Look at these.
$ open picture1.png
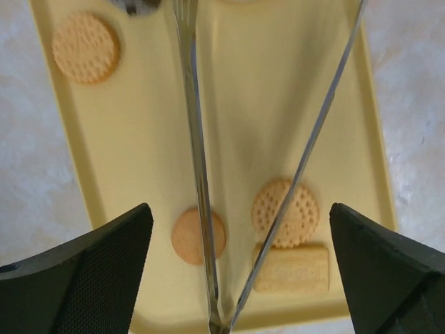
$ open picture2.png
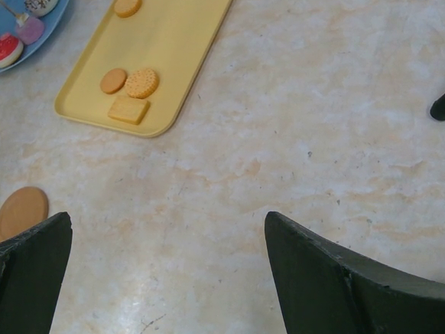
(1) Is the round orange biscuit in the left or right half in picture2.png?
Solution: Left
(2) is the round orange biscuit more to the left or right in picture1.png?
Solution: Left
